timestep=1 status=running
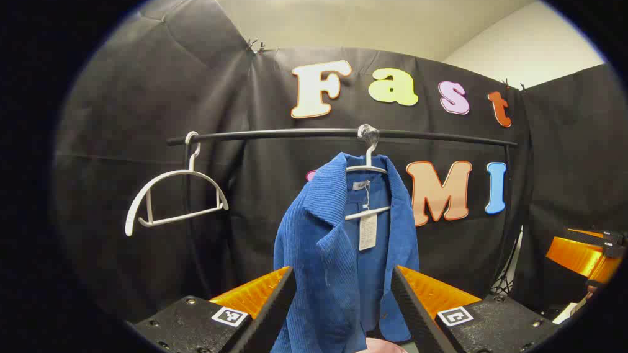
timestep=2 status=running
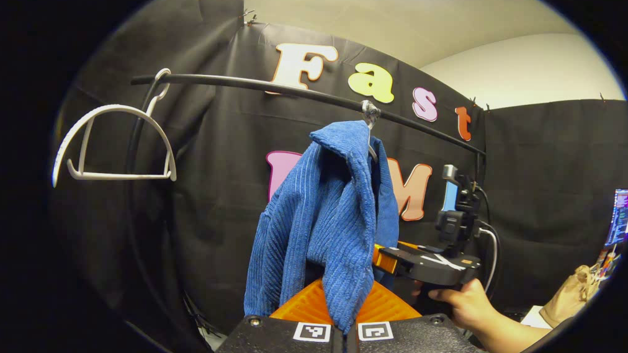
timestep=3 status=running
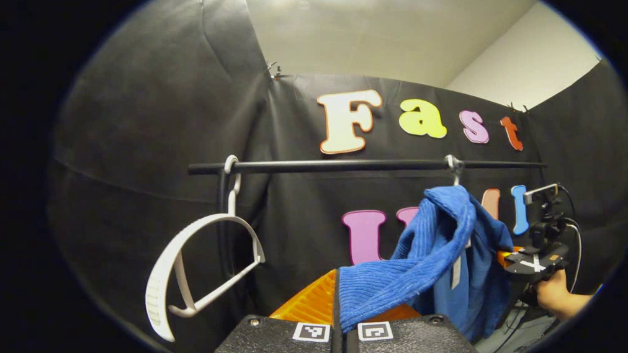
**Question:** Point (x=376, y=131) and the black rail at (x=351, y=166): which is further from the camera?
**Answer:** point (x=376, y=131)

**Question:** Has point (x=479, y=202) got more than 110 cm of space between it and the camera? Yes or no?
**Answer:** No

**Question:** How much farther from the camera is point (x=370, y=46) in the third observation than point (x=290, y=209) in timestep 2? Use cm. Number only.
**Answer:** 133.9

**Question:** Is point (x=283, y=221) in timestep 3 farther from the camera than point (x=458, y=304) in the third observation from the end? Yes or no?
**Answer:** Yes

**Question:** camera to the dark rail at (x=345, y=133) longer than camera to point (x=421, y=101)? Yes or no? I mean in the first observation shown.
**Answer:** No

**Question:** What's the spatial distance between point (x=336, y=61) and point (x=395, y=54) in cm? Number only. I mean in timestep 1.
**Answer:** 32.4

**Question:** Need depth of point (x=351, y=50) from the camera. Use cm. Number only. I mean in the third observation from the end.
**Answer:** 79.2

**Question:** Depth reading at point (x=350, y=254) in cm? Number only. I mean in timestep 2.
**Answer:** 11.2

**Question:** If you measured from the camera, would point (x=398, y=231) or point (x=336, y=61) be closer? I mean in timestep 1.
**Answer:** point (x=398, y=231)

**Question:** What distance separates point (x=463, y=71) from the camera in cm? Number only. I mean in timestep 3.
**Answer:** 152.1

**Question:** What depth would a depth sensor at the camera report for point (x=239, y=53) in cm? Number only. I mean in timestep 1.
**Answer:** 69.0

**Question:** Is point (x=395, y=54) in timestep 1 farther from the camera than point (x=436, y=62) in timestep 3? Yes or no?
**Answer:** No

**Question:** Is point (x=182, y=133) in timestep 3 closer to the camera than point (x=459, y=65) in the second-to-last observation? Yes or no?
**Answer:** Yes

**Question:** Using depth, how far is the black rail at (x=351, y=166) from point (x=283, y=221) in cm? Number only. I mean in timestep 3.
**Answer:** 45.6

